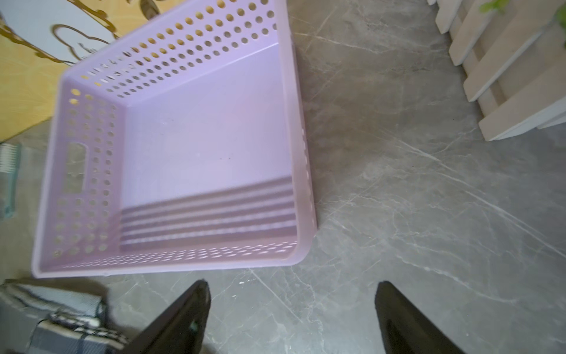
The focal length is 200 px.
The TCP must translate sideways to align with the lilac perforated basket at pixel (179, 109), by 0.169 m left.
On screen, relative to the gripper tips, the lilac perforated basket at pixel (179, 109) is higher.
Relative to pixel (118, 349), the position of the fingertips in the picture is higher.
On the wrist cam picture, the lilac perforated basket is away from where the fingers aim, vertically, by 0.039 m up.
